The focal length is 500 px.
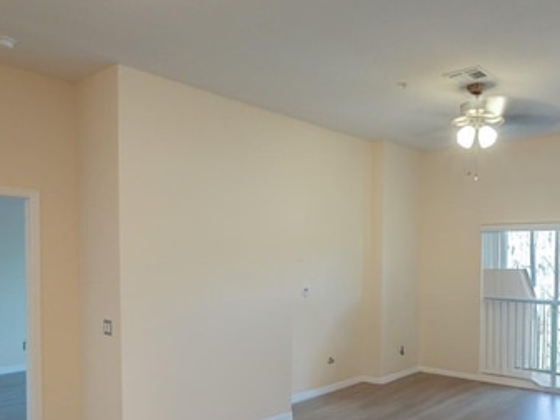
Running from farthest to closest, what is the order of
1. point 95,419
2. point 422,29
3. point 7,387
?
point 7,387 > point 95,419 > point 422,29

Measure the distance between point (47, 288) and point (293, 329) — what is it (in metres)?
2.28

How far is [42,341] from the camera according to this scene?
404cm

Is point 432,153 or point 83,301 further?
point 432,153

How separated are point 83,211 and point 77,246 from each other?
0.93 ft

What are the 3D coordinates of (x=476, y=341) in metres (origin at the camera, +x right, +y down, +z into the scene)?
(2.46, 1.64, 5.86)

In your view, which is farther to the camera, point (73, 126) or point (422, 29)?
point (73, 126)

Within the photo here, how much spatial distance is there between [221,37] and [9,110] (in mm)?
1766

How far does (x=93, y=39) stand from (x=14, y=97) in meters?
1.00

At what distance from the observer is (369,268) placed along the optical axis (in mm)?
6053

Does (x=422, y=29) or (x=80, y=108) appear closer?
(x=422, y=29)

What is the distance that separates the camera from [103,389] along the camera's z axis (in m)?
3.89

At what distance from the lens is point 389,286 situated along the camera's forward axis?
5999 mm

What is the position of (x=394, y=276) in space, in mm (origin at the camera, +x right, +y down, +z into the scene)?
(1436, 832, 6088)

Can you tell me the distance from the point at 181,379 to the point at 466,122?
3.06 meters

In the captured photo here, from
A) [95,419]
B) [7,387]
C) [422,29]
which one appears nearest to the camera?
[422,29]

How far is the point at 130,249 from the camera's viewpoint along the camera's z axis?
385cm

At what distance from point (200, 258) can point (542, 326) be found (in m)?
4.03

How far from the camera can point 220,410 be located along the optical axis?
4189 millimetres

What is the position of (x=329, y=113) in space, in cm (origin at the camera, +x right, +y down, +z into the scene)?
(51, -91, 499)

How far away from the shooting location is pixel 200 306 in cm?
417

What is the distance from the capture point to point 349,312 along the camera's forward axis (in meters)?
5.85

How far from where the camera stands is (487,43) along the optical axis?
3147 millimetres
